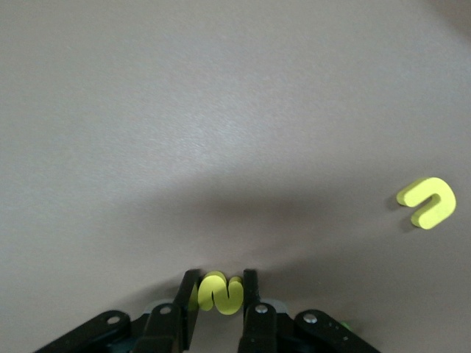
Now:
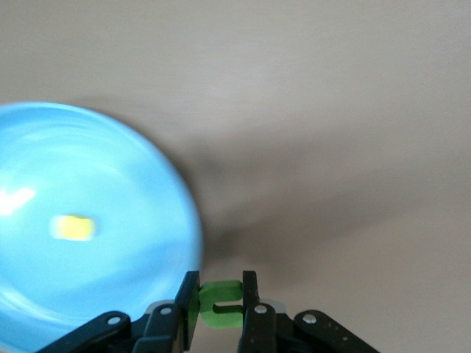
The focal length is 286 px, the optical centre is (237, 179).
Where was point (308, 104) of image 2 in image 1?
[19, 171]
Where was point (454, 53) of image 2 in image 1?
[212, 106]
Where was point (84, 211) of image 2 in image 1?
out of view
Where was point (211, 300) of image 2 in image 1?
moved
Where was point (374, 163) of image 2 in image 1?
[117, 253]
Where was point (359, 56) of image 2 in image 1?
[84, 109]
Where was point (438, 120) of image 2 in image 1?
[202, 195]
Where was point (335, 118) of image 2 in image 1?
[56, 190]
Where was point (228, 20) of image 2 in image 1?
out of view
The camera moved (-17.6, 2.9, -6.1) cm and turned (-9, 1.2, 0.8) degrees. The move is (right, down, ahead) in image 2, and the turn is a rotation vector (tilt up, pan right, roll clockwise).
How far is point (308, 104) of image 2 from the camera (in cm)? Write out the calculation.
Match in image 1: (19, 171)
Lens distortion: small
Without the rotation = (19, 171) rotated by (9, -1.2, -0.8) degrees = (5, 128)
Disparity in x = 5 - 308 = -303 px
Pixels from centre = 5 - 237 = -232 px
Depth = (focal length * move right - pixels from centre * move ahead) / disparity = (286 * (-17.6) - (-232) * (-6.1)) / (-303) = (-5033.6 - 1415.2) / (-303) = -6448.8 / (-303) = 21.3 cm
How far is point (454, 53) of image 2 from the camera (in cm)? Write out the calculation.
Match in image 1: (212, 106)
Lens distortion: small
Without the rotation = (212, 106) rotated by (9, -1.2, -0.8) degrees = (203, 56)
Disparity in x = 203 - 454 = -251 px
Pixels from centre = 203 - 237 = -34 px
Depth = (focal length * move right - pixels from centre * move ahead) / disparity = (286 * (-17.6) - (-34) * (-6.1)) / (-251) = (-5033.6 - 207.4) / (-251) = -5241 / (-251) = 20.9 cm
